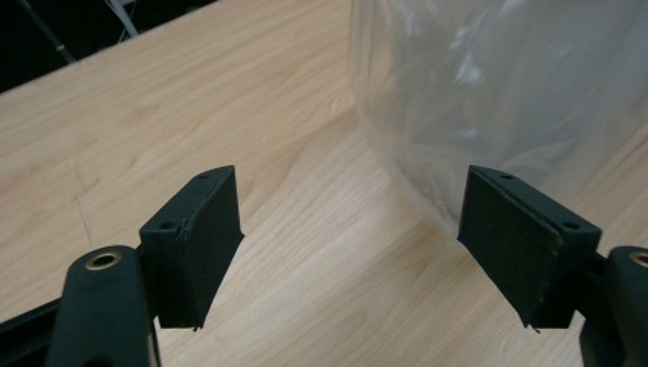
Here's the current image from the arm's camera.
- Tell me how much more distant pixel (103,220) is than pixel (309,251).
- 39 millimeters
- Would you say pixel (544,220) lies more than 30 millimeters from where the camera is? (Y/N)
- Y
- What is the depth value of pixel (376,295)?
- 189 millimeters
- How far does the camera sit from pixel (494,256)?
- 89 millimeters
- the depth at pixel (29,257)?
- 239 millimeters
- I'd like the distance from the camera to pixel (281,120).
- 297 millimeters
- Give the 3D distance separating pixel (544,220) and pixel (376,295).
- 130 millimeters
